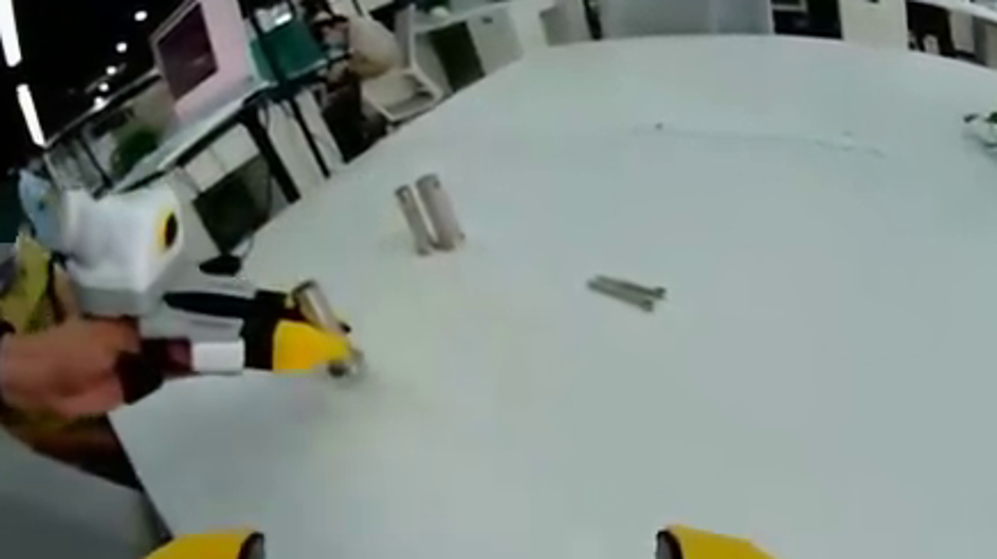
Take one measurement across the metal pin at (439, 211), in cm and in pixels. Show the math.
Actual span ≈ 6.8 cm
Opposite edges: (426, 175), (453, 248)
Span in pixels = √((453 - 426)² + (248 - 175)²) = 78 px
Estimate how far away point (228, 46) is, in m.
0.700
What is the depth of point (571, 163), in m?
0.475
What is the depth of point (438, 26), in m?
3.138
